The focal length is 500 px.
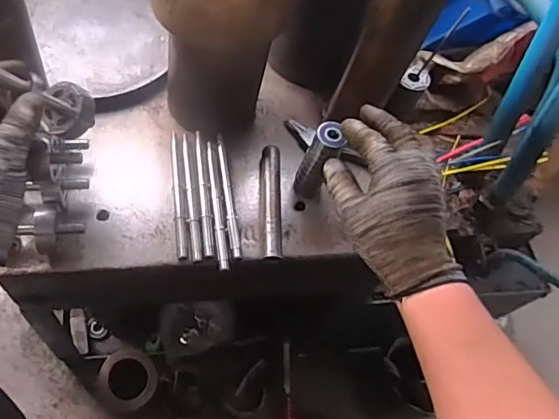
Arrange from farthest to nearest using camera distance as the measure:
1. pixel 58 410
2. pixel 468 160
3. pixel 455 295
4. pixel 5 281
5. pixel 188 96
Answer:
pixel 58 410, pixel 468 160, pixel 188 96, pixel 5 281, pixel 455 295

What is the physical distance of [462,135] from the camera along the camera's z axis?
2.682 feet

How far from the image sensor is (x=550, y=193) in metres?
1.208

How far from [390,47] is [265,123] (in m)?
0.172

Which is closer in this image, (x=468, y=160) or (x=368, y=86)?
(x=368, y=86)

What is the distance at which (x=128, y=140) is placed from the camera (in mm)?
580

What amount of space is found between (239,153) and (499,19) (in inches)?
17.22

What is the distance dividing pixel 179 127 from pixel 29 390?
1.841 feet

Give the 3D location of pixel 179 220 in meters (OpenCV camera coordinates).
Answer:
(-0.114, 0.011, 0.536)

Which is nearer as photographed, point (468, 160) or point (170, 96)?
point (170, 96)

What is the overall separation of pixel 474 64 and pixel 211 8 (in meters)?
0.475

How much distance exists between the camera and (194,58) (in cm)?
51.2

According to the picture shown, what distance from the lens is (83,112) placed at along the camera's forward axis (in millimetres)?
434

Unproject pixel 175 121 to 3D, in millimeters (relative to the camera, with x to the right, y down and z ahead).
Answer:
(-134, -111, 606)

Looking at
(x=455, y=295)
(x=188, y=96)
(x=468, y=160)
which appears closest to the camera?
(x=455, y=295)

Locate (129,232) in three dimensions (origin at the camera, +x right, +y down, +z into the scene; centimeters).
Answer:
(-16.8, 2.5, 52.7)

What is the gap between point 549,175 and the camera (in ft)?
3.888

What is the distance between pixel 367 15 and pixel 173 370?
614 mm

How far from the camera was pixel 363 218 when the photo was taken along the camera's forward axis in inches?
18.14

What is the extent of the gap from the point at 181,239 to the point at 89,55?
0.923 ft

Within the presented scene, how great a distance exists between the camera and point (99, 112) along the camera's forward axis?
0.591 meters

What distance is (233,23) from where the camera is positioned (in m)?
0.449
